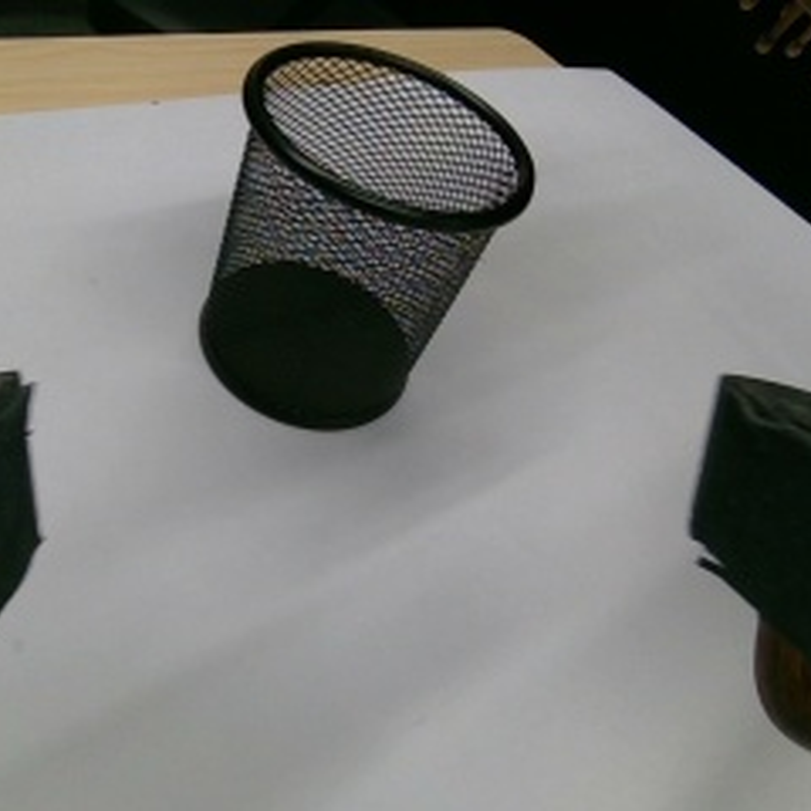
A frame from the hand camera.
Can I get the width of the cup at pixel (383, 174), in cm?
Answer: About 8 centimeters
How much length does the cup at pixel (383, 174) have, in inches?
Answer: About 5 inches
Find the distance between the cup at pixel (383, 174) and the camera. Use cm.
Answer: About 26 centimeters
